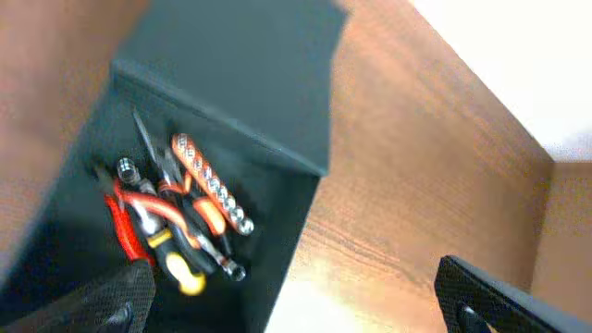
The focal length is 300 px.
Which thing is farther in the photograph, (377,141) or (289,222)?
(377,141)

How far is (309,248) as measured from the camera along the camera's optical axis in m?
0.385

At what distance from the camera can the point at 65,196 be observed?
0.253 metres

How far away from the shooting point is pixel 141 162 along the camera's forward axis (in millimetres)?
283

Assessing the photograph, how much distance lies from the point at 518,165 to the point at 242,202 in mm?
671

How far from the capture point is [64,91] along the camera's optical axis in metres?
0.255

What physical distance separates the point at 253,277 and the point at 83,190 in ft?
0.594

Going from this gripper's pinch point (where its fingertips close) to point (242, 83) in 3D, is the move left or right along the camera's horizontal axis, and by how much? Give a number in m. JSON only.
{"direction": "left", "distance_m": 0.048}

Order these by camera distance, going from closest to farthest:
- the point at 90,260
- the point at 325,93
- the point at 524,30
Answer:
1. the point at 90,260
2. the point at 325,93
3. the point at 524,30

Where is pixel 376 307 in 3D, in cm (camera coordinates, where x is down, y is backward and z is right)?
(21.0, -44.7, 11.9)

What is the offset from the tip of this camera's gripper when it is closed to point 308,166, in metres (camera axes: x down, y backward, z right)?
(-0.034, -0.192, 0.012)

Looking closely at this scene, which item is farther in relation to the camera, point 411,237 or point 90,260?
point 411,237

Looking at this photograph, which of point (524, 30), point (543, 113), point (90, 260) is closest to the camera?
point (90, 260)

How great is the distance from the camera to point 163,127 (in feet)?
0.958

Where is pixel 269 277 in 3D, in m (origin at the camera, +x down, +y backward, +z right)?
(0.110, -0.300, -0.027)

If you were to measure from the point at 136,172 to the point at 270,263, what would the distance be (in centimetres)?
15.6

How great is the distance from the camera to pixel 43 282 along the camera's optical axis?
24.5cm

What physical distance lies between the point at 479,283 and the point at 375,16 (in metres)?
0.456

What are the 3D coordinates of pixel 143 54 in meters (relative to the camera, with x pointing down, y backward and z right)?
(-0.083, -0.219, -0.112)

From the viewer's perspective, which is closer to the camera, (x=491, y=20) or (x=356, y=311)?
(x=356, y=311)

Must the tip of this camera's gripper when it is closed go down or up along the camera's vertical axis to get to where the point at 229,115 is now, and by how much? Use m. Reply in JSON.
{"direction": "up", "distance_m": 0.077}

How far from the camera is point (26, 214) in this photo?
243mm

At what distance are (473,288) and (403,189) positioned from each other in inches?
16.58

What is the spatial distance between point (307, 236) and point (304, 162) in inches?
5.38

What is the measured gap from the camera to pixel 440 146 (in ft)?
1.733

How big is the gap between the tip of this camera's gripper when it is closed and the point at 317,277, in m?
0.318

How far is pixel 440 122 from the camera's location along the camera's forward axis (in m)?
0.530
